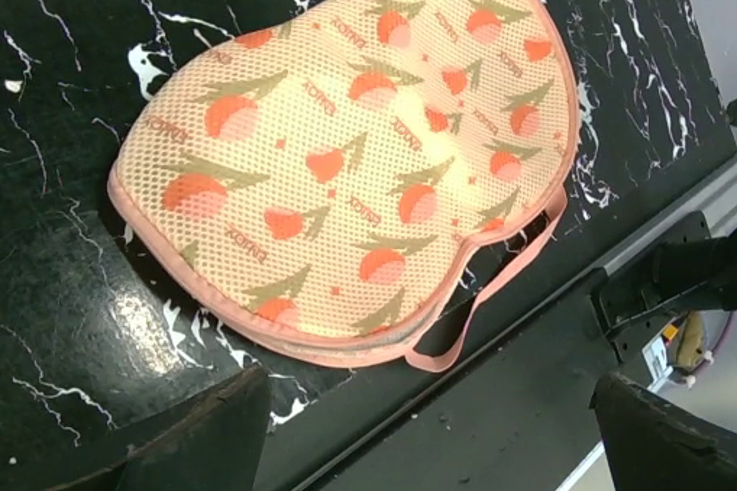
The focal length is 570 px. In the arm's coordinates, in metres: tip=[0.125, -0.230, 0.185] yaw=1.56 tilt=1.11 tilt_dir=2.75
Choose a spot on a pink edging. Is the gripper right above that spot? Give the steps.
Pink edging: pixel (258, 329)
Spot straight below the gripper: (230, 380)
Offset right in the picture ≈ 0.001 m
Offset up in the picture ≈ 0.024 m
Picture right, in the arm's axes = (cos(yaw), sin(yaw)) = (cos(1.56), sin(1.56)) = (0.011, 1.000)
Picture up, in the arm's axes = (-sin(yaw), cos(yaw)) = (-1.000, 0.011)
Move = offset right × picture right + offset up × picture up = 0.001 × (0.011, 1.000) + 0.024 × (-1.000, 0.011) = (-0.024, 0.001) m
New position = tip + move = (0.125, -0.230) + (-0.024, 0.001) = (0.101, -0.229) m
Length of the move = √((-0.024)² + 0.001²) = 0.024 m
Lined up (within 0.02 m)? 0.024 ≥ 0.02, so no
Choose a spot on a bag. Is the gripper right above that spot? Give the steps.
Bag: pixel (319, 174)
Spot straight below the gripper: (230, 380)
Offset right in the picture ≈ 0.035 m
Offset up in the picture ≈ 0.110 m
Picture right, in the arm's axes = (cos(yaw), sin(yaw)) = (cos(1.56), sin(1.56)) = (0.011, 1.000)
Picture up, in the arm's axes = (-sin(yaw), cos(yaw)) = (-1.000, 0.011)
Move = offset right × picture right + offset up × picture up = 0.035 × (0.011, 1.000) + 0.110 × (-1.000, 0.011) = (-0.110, 0.036) m
New position = tip + move = (0.125, -0.230) + (-0.110, 0.036) = (0.015, -0.194) m
Length of the move = √((-0.110)² + 0.036²) = 0.116 m
Lined up (within 0.02 m)? 0.116 ≥ 0.02, so no
